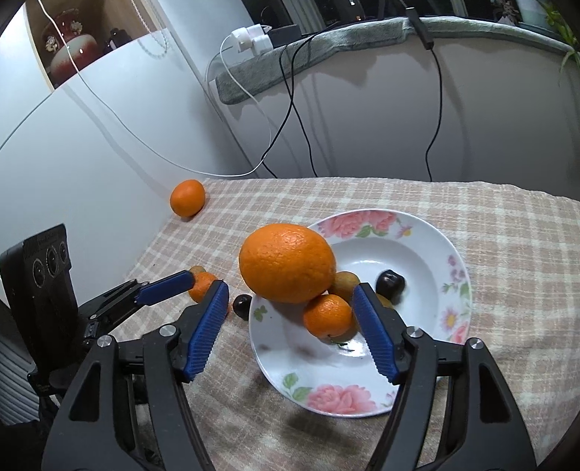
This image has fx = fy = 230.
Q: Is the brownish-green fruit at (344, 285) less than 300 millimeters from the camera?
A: Yes.
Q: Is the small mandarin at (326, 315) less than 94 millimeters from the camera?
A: No.
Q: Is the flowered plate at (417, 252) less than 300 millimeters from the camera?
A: Yes.
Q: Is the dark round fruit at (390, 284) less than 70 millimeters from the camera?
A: No.
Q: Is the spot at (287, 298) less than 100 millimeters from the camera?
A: No.
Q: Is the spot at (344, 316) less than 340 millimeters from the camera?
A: Yes.
